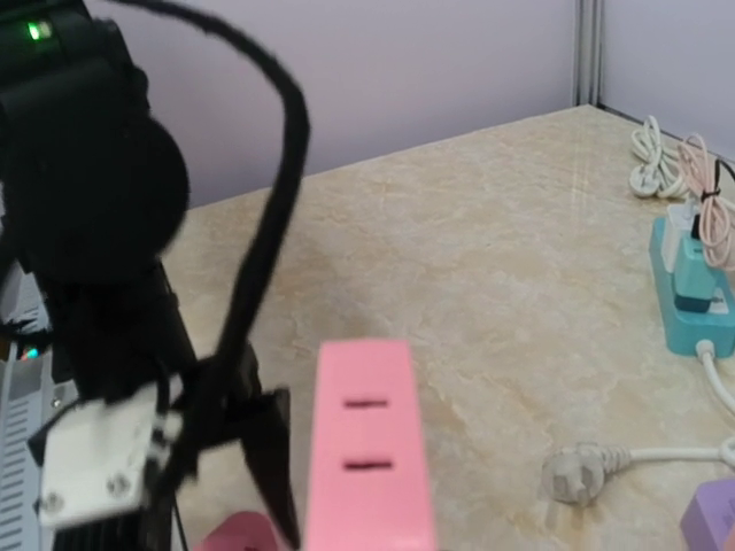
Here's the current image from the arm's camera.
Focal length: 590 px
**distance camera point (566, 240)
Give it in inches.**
21.5 in

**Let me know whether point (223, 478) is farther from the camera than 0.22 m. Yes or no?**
yes

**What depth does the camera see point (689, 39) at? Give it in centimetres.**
69.3 cm

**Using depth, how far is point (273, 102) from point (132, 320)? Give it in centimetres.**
55.2 cm

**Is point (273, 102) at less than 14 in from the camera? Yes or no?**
no

